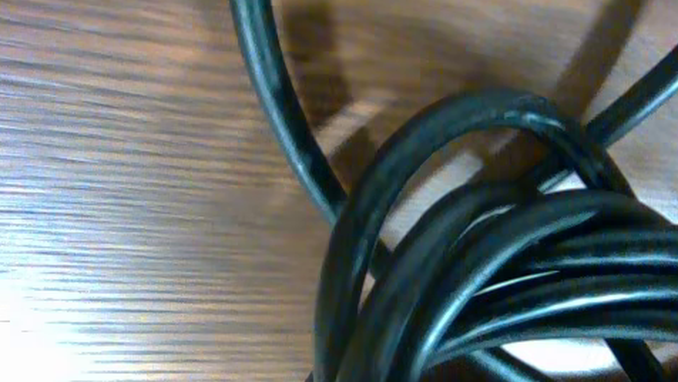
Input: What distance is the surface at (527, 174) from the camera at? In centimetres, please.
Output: 8.1
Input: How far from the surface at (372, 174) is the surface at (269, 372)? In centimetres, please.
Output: 5.1
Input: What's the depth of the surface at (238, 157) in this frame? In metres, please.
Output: 0.080
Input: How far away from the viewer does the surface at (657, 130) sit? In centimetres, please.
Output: 8.3
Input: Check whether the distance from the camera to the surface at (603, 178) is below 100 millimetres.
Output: Yep
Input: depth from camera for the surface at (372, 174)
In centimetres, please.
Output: 6.8
